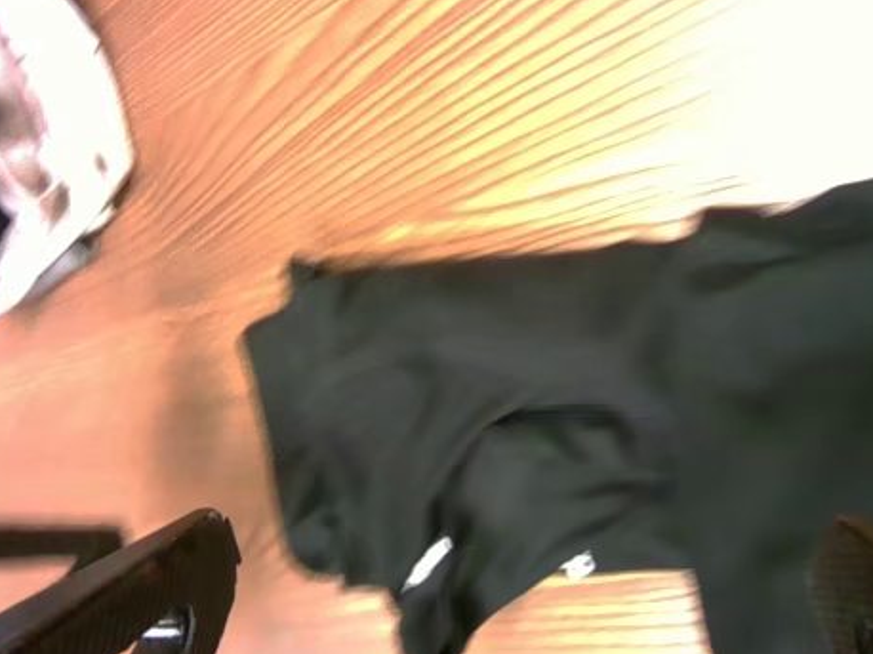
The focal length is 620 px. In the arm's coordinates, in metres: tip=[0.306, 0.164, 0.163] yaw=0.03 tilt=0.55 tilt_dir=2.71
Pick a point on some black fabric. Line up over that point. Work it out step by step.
Black fabric: at (631, 403)
Spot straight below the gripper: (724, 347)
Error right in the image ≈ -0.034 m
Error up in the image ≈ -0.027 m
Image right, in the arm's axes = (cos(yaw), sin(yaw)) = (cos(0.03), sin(0.03)) = (1.000, 0.030)
Image up, in the arm's axes = (-sin(yaw), cos(yaw)) = (-0.030, 1.000)
Move = error right * image right + error up * image up = -0.034 * (1.000, 0.030) + (-0.027) * (-0.030, 1.000) = (-0.033, -0.028) m
New position = tip + move = (0.306, 0.164) + (-0.033, -0.028) = (0.273, 0.136) m
Distance to move = sqrt((-0.033)^2 + (-0.028)^2) = 0.043 m
Lined up to begin with (within 0.02 m)? 0.043 >= 0.02, so no
